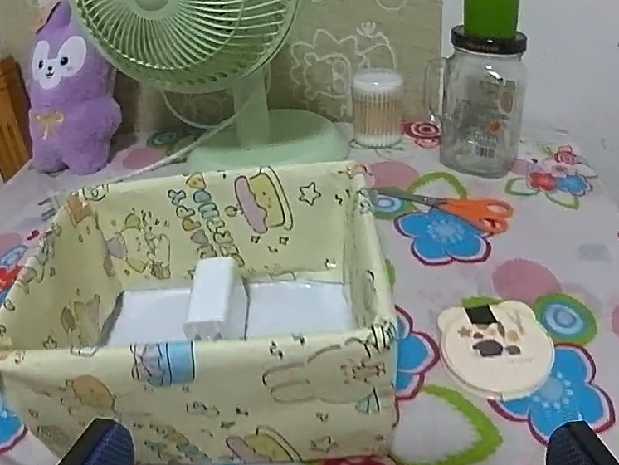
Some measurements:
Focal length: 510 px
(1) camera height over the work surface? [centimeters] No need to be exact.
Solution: 25
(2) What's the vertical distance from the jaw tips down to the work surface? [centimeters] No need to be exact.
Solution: 14
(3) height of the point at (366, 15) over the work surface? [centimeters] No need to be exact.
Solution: 13
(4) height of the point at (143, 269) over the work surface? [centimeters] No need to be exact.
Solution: 3
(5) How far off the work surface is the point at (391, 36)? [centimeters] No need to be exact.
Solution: 11
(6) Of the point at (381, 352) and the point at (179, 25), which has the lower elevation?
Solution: point at (381, 352)
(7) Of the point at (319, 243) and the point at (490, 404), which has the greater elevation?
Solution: point at (319, 243)
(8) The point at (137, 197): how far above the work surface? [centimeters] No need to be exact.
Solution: 9
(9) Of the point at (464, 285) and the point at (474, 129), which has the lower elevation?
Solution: point at (464, 285)
